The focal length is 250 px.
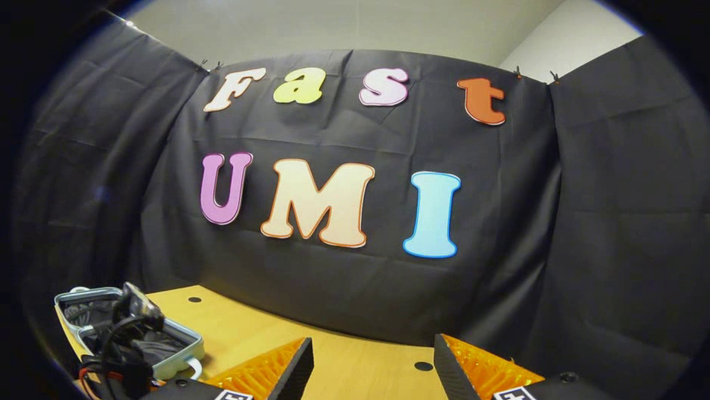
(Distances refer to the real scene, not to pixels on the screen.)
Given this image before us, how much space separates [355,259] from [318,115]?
2.070ft

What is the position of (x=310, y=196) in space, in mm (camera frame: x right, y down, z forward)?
(-153, -15, 821)

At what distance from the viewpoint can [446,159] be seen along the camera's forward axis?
0.787 m

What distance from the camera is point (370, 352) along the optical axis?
23.79 inches

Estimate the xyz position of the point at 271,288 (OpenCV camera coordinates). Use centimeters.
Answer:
(-30.5, 34.6, 77.9)

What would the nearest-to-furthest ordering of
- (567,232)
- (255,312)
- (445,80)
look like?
(567,232)
(255,312)
(445,80)

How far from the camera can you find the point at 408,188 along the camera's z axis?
2.576 feet

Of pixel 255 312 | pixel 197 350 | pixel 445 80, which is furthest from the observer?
pixel 445 80

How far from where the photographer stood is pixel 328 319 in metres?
0.731

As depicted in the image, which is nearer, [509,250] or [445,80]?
[509,250]

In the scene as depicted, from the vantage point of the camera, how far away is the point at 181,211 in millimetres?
891

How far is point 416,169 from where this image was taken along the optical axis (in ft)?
2.614

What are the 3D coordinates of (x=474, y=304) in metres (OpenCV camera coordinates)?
(0.404, 0.390, 0.676)

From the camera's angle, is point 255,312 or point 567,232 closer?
point 567,232

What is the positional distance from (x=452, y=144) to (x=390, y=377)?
2.814 feet

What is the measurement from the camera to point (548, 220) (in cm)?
66.0

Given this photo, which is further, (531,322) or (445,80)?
(445,80)

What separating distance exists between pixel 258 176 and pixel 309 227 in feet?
0.997

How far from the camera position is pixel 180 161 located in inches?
37.01

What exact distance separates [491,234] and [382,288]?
0.412 m

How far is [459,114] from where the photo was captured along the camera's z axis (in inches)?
32.19

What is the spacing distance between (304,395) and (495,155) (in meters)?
0.999

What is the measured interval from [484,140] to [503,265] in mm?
511
